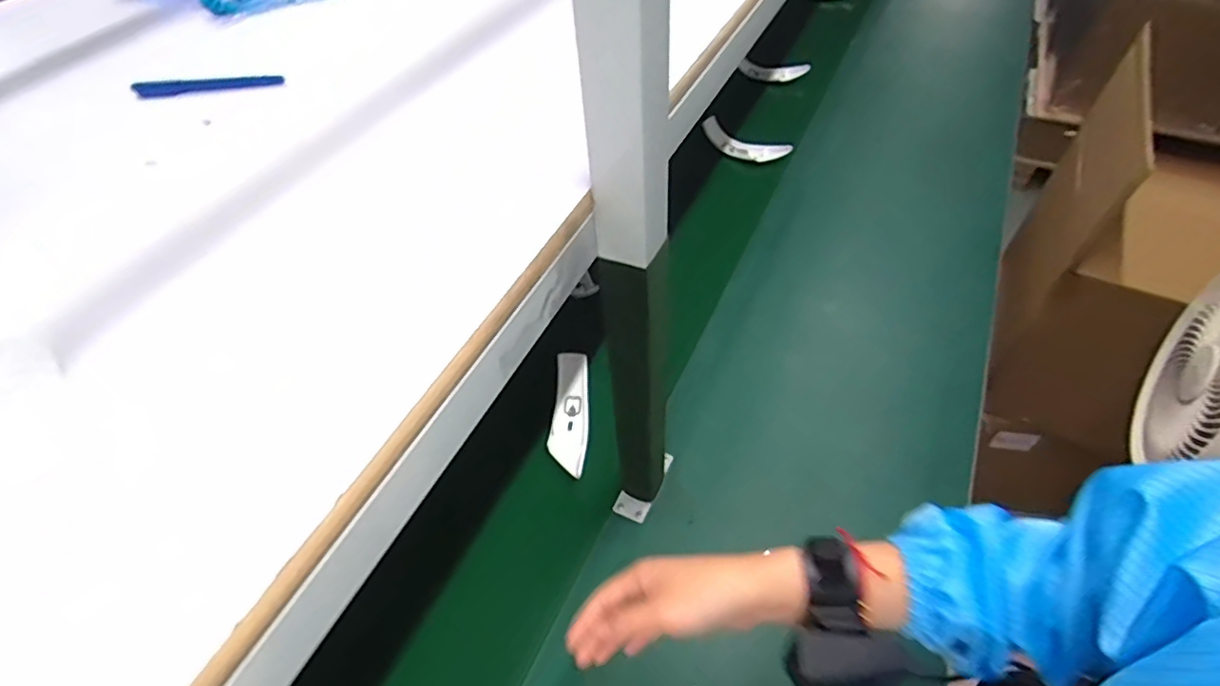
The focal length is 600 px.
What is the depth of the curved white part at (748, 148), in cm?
121.7
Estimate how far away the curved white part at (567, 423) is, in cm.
82.4
